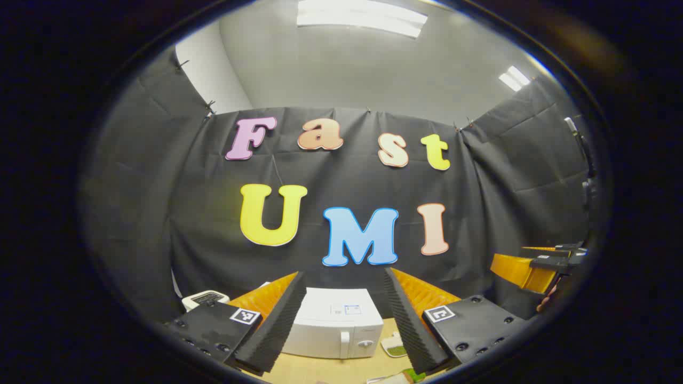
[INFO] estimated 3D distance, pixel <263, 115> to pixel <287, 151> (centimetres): 41.9
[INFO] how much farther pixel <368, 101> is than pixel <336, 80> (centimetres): 30.2
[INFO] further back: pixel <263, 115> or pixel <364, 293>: pixel <263, 115>
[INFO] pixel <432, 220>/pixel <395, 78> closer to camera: pixel <432, 220>
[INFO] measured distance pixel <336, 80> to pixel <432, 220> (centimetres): 222.7
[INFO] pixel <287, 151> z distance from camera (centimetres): 88.7
